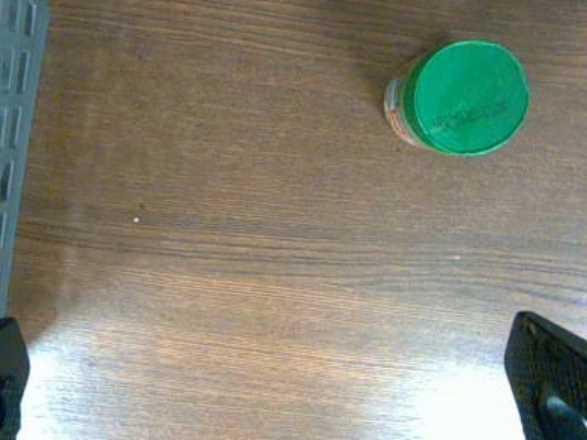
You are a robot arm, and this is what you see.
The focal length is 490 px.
Question: How broad is the green lid at (x=467, y=93)?
Answer: ~0.070 m

Question: How far from the camera would you say the green lid at (x=467, y=93) is?
Answer: ~0.277 m

